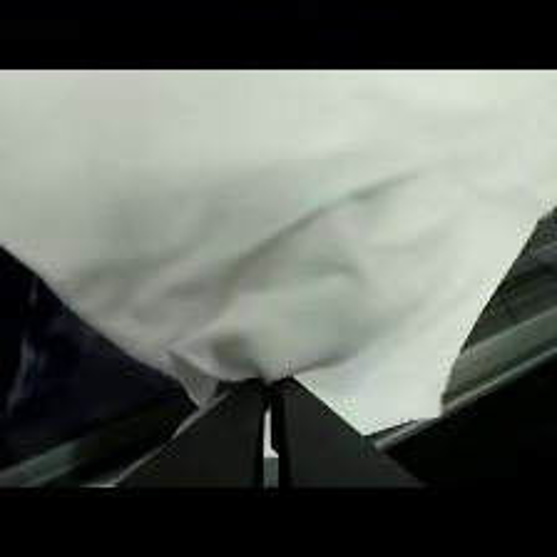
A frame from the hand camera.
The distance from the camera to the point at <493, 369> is 35.3 centimeters.
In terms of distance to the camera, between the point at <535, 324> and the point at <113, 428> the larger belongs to the point at <535, 324>.
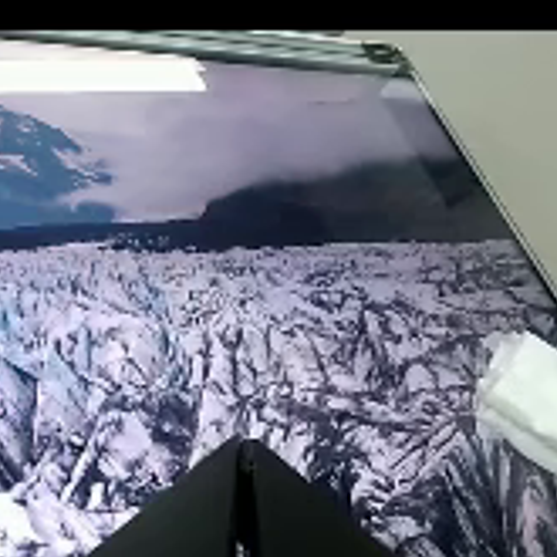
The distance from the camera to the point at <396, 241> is 110.2 centimeters.
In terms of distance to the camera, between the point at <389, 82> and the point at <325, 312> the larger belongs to the point at <389, 82>.
